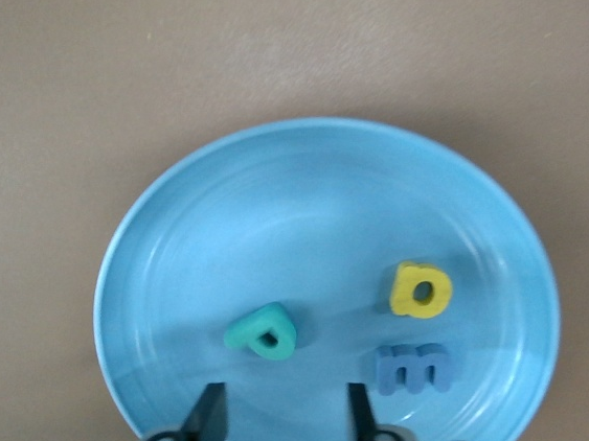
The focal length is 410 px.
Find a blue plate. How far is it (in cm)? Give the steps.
Location: (301, 214)
Opposite edges: (100, 358), (543, 251)
Apparent span = sqrt((543 - 100)^2 + (358 - 251)^2) = 456 px
Physical span ≈ 18.9 cm
Distance = focal length * physical span / apparent span = 410 * 18.9 / 456 = 17.0 cm
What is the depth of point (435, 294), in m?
0.178
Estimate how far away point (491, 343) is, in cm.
18.6
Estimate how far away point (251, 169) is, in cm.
16.1
